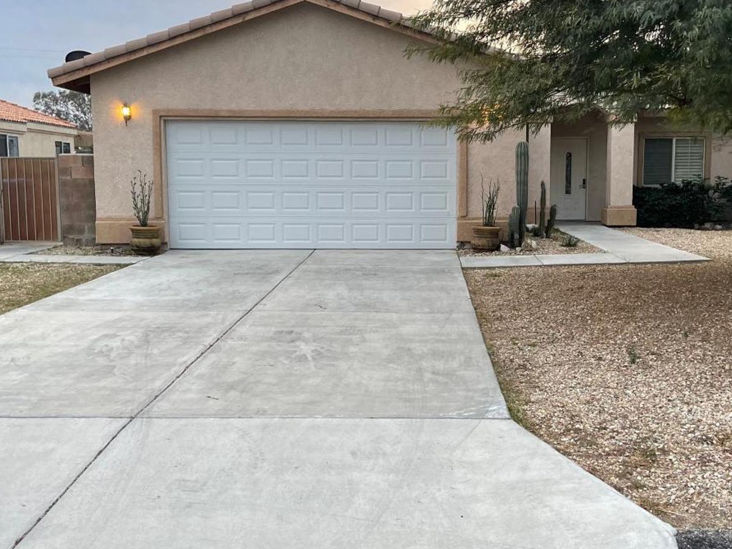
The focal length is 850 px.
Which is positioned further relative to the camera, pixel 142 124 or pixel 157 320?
pixel 142 124

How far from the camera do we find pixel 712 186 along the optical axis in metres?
20.3

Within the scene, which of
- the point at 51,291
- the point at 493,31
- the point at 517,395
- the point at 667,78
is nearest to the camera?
the point at 517,395

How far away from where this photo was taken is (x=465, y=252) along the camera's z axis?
590 inches

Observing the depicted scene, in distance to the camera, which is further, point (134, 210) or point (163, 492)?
point (134, 210)

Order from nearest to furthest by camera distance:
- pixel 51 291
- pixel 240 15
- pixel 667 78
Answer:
pixel 667 78, pixel 51 291, pixel 240 15

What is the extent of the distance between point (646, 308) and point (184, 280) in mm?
6277

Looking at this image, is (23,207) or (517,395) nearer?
(517,395)

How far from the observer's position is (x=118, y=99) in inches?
610

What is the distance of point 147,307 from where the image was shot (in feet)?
33.0

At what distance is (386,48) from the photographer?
49.4ft

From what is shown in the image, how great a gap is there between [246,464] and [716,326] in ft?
17.2

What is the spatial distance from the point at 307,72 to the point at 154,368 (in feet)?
29.6

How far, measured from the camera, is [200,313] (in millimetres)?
9648

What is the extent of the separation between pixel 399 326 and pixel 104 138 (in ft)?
29.2

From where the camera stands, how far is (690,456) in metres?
5.11

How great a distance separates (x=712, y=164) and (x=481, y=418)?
17761 millimetres

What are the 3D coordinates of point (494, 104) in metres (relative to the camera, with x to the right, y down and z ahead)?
(1.40, -1.84, 9.20)

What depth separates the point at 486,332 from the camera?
28.4ft

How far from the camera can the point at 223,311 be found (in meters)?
9.72

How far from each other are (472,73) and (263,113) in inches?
250

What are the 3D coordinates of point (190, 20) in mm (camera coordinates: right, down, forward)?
(-2993, -4362, 15020)

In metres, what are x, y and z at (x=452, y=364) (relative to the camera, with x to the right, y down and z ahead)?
(0.75, 0.78, 7.28)
